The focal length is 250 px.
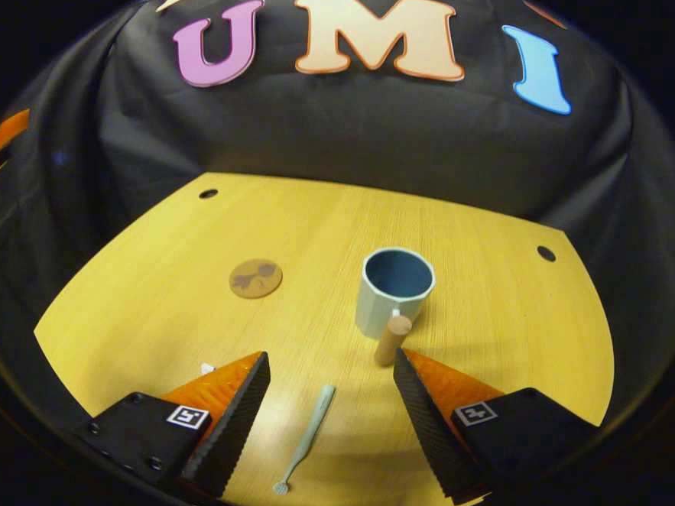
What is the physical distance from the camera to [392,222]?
20.61 inches

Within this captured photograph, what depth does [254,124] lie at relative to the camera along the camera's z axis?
527 millimetres

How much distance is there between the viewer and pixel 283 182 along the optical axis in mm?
669

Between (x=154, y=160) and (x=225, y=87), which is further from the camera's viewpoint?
(x=154, y=160)

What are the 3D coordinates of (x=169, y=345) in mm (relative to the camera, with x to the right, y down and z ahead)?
(-240, 152, 265)

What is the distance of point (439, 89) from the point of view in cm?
38.6

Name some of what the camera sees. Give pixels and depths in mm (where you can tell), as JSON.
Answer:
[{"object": "pale blue-green cup", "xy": [394, 292]}, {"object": "wooden handle", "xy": [391, 340], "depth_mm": 208}, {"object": "wooden desktop", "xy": [494, 328], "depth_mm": 304}, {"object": "pale green toothbrush", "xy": [306, 436]}, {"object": "round brown coaster", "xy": [255, 277], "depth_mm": 381}, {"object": "toothpaste", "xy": [207, 370]}]

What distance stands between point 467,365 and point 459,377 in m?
0.219

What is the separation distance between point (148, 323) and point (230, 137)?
549 millimetres

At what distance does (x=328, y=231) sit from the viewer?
491mm

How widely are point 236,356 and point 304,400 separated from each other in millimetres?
108

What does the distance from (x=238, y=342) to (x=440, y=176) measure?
591 millimetres

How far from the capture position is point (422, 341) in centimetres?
29.8

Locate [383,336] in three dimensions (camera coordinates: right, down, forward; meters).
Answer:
(0.044, 0.090, 0.217)

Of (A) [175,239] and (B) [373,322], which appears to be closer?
(B) [373,322]

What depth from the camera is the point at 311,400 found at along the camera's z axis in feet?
0.759

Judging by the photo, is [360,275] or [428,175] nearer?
[360,275]

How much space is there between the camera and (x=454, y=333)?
0.304 metres
